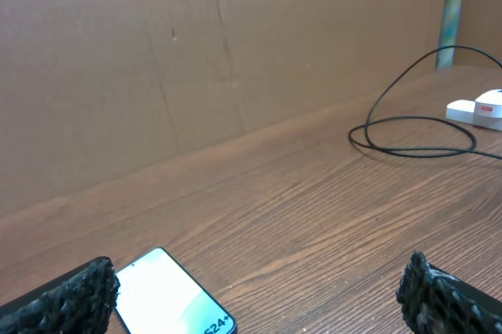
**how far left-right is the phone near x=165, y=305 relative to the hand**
left 0.096 meters

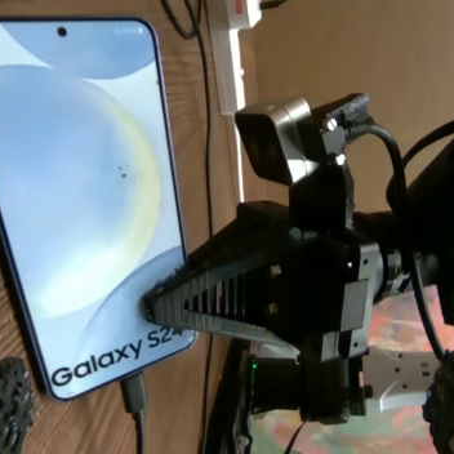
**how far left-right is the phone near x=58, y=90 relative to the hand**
left 0.068 meters

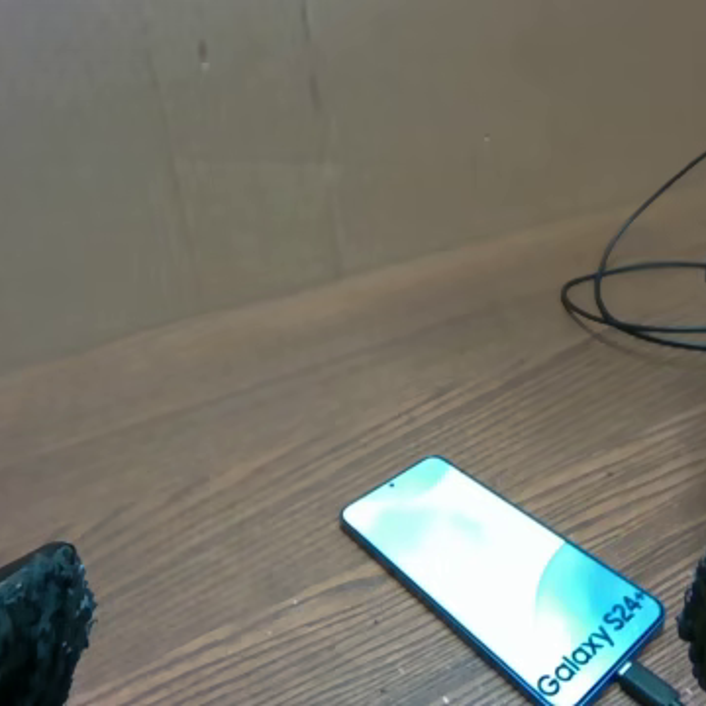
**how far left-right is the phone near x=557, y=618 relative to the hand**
right 0.070 meters

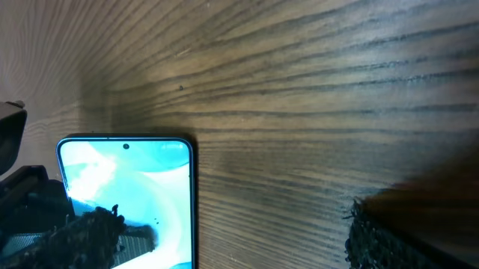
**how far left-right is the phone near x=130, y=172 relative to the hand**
left 0.062 meters

